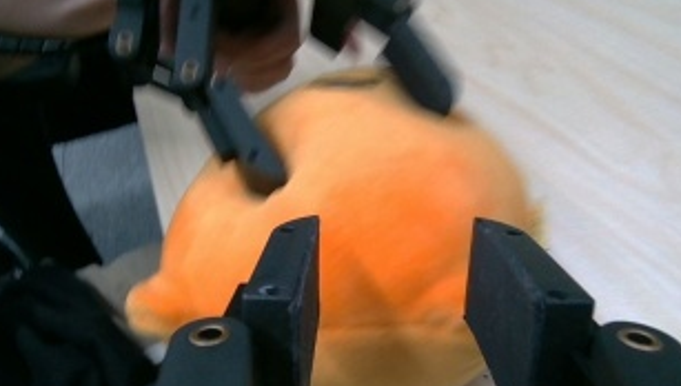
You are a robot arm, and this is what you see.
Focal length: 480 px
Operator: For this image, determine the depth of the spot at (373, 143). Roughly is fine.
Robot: 15 centimetres
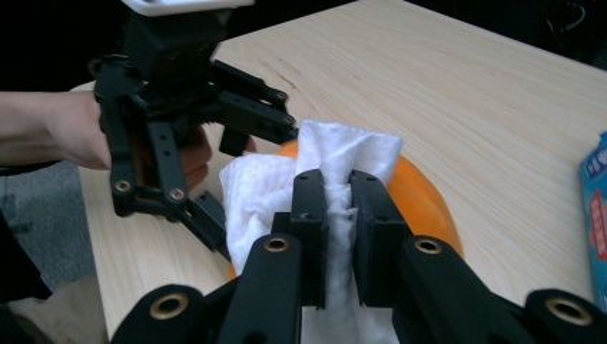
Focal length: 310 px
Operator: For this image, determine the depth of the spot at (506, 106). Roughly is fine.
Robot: 36 centimetres
